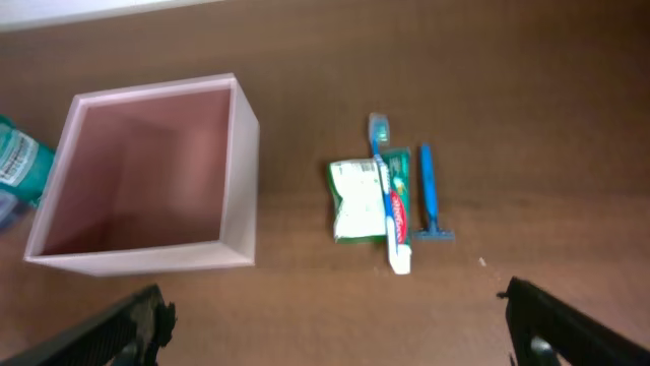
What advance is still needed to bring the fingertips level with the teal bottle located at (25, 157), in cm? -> 27.8 cm
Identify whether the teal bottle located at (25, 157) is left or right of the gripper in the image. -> left
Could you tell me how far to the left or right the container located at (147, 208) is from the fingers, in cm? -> 22.1 cm left
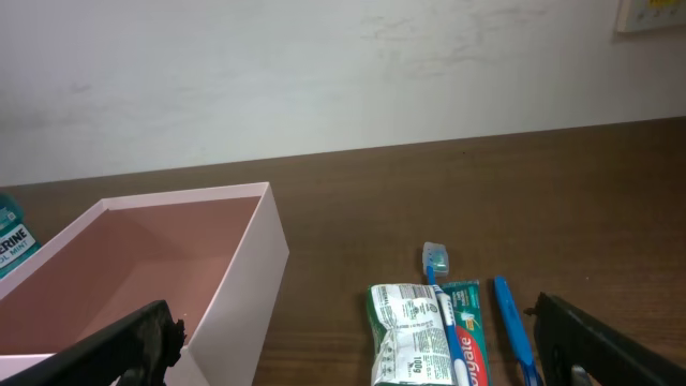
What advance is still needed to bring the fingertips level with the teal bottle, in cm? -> 21.6 cm
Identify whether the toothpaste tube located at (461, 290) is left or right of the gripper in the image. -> right
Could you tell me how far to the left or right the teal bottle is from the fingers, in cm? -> 32.1 cm left
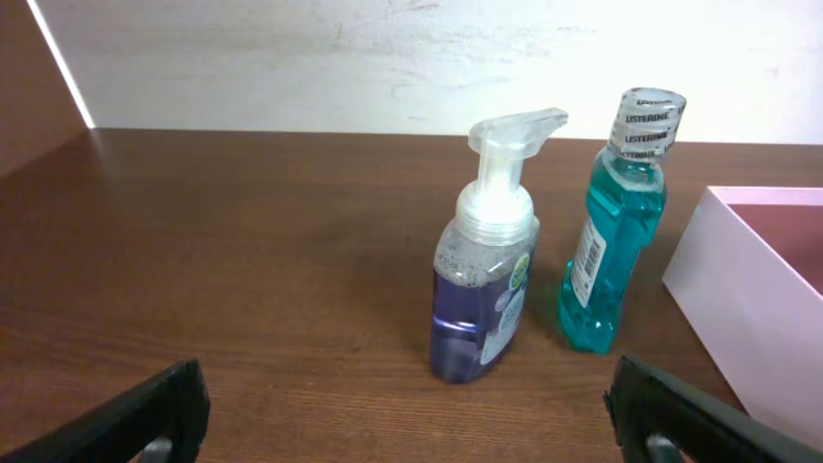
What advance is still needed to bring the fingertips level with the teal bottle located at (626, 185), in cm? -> 14.8 cm
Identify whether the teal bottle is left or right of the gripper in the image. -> right
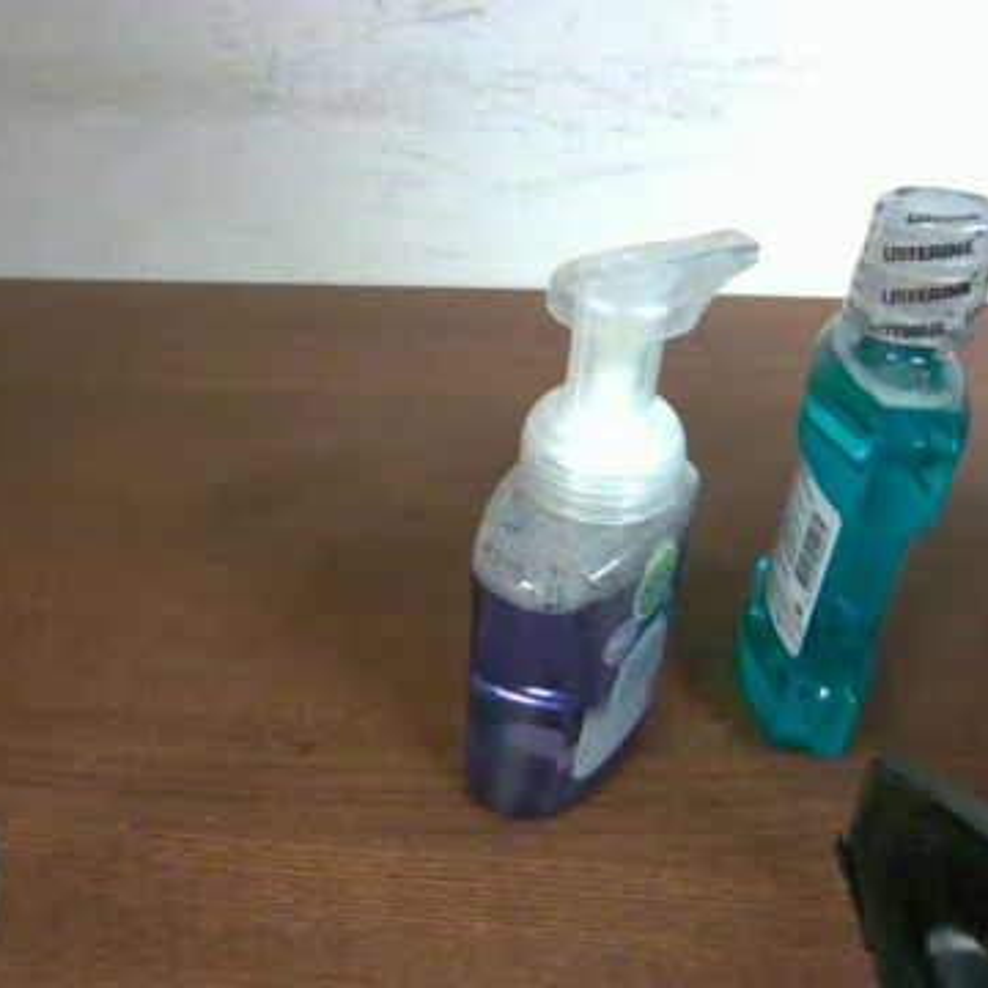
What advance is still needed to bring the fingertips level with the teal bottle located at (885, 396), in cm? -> 15.0 cm
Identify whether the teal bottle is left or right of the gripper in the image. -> right
